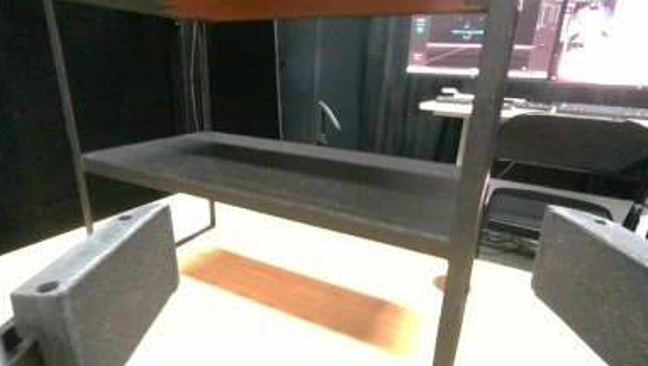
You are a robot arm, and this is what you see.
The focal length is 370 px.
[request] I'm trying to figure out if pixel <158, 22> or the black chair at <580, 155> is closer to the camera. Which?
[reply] black chair at <580, 155>
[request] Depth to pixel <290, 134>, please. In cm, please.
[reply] 187.1
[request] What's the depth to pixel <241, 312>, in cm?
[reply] 28.7
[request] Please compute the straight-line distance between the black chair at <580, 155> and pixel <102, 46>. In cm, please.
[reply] 148.2
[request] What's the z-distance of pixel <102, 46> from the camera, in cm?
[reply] 121.8
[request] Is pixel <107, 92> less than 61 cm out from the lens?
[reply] no
